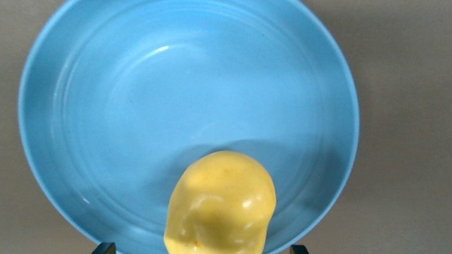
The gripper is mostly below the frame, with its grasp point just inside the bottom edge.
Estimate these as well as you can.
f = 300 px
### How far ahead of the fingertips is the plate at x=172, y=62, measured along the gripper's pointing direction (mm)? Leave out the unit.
25

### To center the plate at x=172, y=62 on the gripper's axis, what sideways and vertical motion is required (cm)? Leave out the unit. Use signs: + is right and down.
(-2.0, -10.6)

